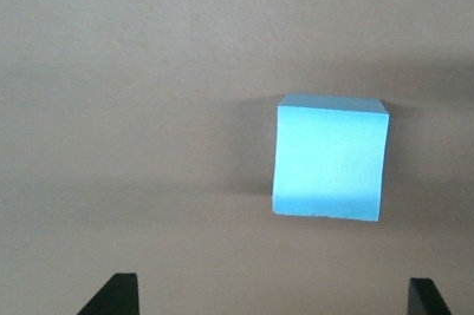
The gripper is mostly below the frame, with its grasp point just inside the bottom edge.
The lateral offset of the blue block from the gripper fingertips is 0.025 m right.
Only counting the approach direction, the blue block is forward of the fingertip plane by 0.085 m.
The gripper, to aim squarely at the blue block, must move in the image up.
